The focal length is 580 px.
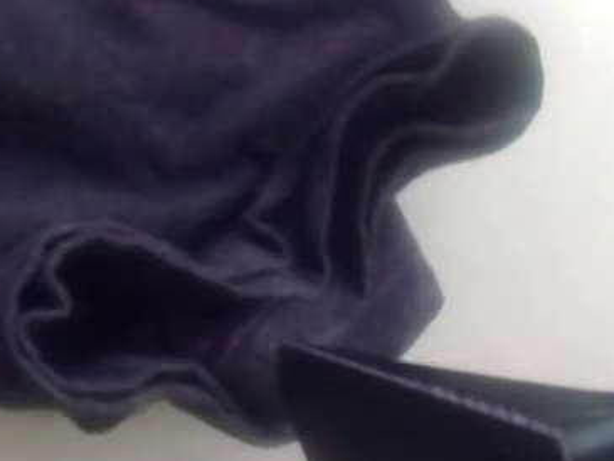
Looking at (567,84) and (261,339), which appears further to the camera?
(567,84)

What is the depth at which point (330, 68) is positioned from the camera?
5.69 inches

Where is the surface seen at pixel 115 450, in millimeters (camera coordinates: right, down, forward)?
(-68, 84, 200)

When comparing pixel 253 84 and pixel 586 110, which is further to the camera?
pixel 586 110

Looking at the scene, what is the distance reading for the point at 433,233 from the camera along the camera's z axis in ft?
0.717

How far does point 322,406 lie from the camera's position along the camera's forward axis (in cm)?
9.5

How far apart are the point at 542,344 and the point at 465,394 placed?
0.676 feet

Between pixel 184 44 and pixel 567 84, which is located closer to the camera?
pixel 184 44

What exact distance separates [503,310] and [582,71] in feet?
0.349

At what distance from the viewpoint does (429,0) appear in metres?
0.163

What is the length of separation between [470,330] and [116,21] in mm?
181

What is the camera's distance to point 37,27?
0.391ft

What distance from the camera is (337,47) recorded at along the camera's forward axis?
0.146 metres

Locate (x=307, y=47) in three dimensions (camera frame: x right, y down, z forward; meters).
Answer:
(0.002, -0.046, 0.143)

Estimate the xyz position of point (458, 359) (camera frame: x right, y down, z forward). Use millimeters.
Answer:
(66, 52, 235)

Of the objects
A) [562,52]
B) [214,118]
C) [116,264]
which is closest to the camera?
[116,264]

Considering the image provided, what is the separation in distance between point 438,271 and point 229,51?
0.126m

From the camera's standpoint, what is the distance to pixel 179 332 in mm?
124

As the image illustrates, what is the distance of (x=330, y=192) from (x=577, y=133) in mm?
151

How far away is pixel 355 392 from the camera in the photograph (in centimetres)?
8.6

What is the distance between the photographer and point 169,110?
13.3 centimetres

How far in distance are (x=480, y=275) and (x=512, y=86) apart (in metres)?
0.102

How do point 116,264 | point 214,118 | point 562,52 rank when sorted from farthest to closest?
1. point 562,52
2. point 214,118
3. point 116,264
